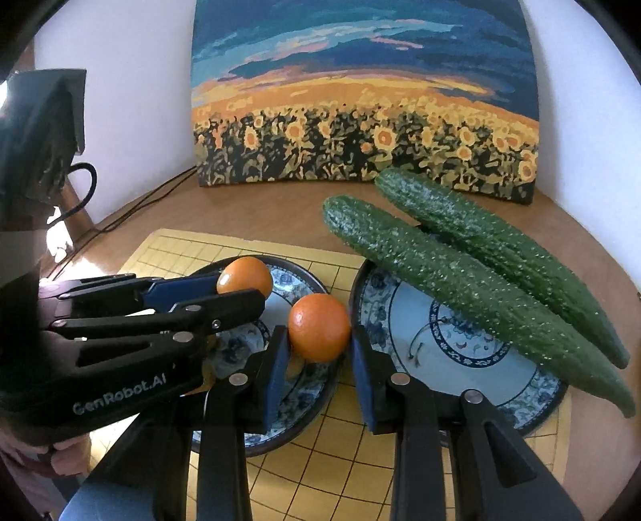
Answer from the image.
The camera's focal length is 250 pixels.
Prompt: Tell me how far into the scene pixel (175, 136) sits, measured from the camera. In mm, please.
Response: About 347mm.

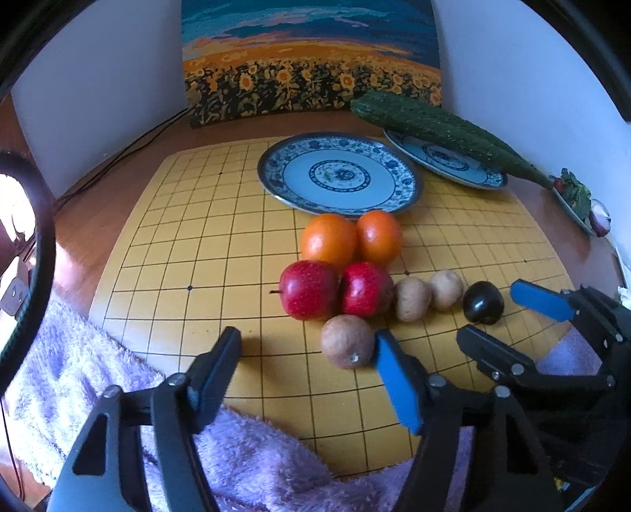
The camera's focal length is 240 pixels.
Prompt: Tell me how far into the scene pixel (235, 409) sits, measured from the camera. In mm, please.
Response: About 101mm.

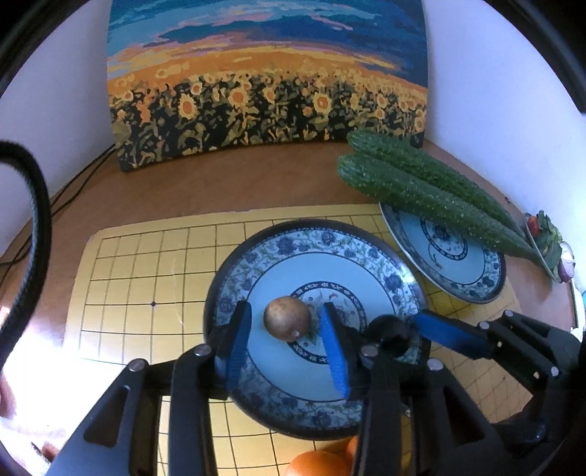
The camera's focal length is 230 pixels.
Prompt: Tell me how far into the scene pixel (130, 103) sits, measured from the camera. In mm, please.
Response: About 179mm.

